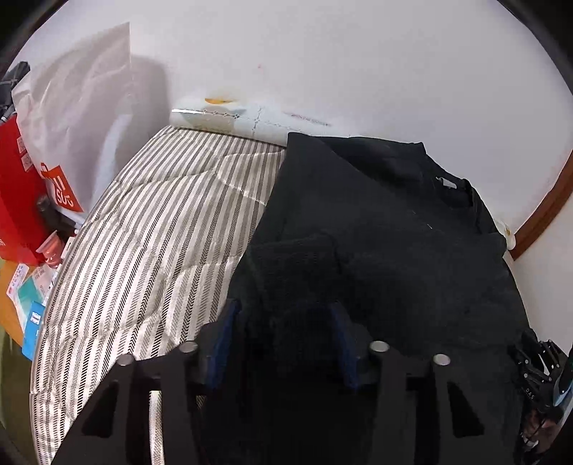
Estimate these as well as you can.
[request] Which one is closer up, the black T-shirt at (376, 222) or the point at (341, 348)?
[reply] the point at (341, 348)
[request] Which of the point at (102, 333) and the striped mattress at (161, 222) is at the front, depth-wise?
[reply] the point at (102, 333)
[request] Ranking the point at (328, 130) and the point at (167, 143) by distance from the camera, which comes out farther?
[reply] the point at (328, 130)
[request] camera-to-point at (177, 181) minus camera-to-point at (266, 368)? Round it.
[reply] 0.08 m
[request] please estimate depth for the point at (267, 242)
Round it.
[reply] 0.14 m
